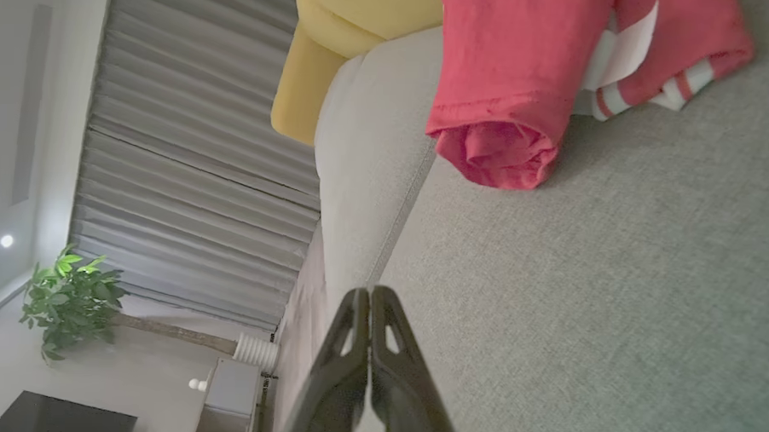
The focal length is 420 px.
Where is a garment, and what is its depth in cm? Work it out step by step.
Pixel: (536, 37)
Edges: (443, 58), (750, 58)
Apparent size = 750 - 443 = 307 px
Physical size ≈ 13.4 cm
Distance = focal length · physical size / apparent size = 420 · 13.4 / 307 = 18.3 cm
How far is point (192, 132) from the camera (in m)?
3.440
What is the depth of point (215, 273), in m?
3.983
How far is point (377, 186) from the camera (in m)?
0.644
